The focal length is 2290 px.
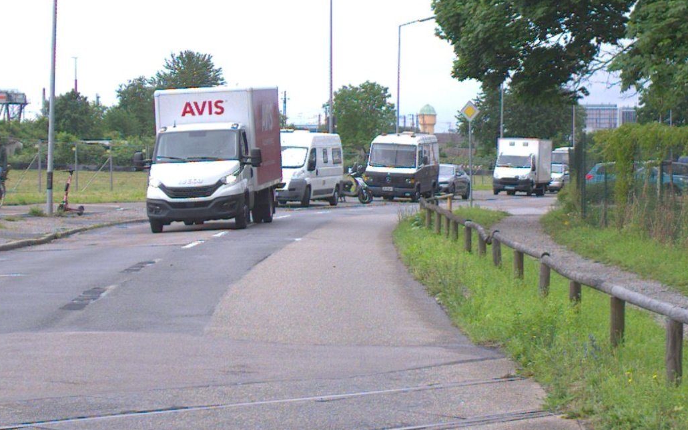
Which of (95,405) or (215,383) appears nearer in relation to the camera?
(95,405)

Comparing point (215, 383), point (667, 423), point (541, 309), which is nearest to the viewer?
point (667, 423)

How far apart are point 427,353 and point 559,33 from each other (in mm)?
31341

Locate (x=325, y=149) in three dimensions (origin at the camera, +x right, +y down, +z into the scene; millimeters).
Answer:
(-593, -2139, 74664)

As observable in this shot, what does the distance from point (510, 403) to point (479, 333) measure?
5470 mm

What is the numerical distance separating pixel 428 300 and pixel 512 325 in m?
4.24

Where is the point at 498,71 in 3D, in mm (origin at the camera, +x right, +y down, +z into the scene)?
(3516, -3276, 52242)

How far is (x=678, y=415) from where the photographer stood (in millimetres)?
12338

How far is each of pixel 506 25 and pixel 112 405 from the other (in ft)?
115

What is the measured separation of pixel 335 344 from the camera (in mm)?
18133

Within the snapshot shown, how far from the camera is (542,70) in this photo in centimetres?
5070

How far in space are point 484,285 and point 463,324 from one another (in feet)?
6.20

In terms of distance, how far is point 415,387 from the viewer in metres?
15.3

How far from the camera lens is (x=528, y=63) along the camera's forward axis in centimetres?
5098

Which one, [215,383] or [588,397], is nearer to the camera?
[588,397]

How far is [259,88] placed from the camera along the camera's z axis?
48.8 metres

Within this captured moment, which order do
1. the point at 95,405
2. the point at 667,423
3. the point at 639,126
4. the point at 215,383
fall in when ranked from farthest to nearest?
the point at 639,126 → the point at 215,383 → the point at 95,405 → the point at 667,423

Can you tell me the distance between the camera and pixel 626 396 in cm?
1338

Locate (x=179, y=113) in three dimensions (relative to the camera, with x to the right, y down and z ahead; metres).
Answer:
(-3.51, -2.16, 48.83)

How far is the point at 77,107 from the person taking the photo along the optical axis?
5799 centimetres

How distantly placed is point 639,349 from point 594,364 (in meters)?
0.39

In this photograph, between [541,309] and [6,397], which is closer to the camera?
[6,397]

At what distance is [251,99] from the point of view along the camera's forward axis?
48833 mm
